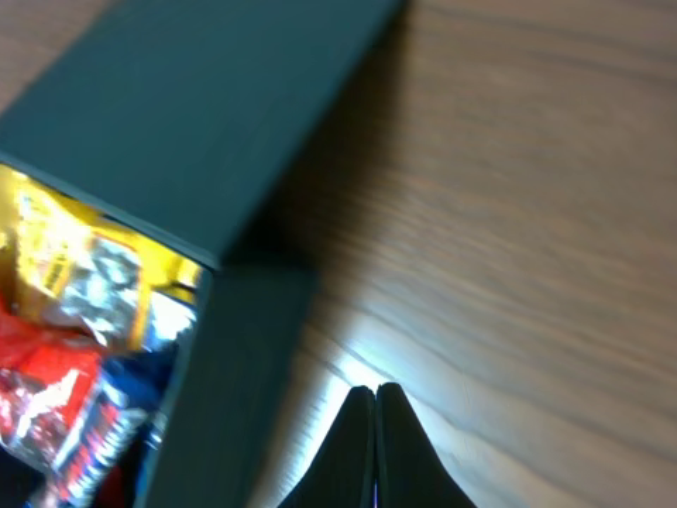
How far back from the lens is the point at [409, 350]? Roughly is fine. 23 cm
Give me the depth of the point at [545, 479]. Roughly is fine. 20 cm
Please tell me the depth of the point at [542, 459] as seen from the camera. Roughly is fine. 20 cm
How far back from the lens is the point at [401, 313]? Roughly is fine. 23 cm
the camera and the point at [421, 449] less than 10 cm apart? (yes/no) yes
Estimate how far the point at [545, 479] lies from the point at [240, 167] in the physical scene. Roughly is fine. 20 cm
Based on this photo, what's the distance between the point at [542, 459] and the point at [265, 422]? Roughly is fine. 15 cm
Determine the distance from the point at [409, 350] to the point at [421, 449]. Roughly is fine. 17 cm
